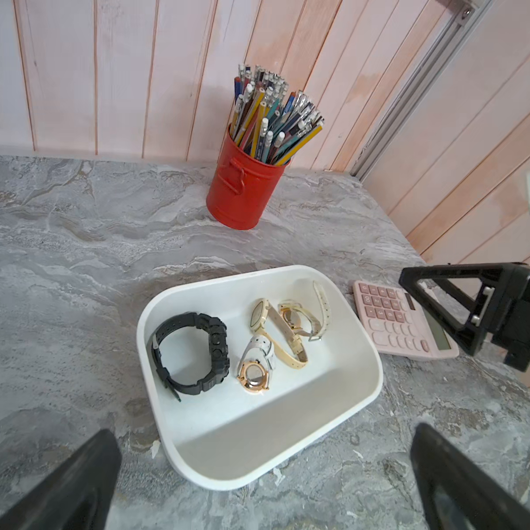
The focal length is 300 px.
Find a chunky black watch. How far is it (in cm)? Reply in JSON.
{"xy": [199, 321], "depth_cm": 30.5}
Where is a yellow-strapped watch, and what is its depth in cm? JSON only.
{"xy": [264, 312], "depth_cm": 34.0}
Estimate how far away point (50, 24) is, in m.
0.330
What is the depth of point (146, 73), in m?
0.409
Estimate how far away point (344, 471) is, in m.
0.309
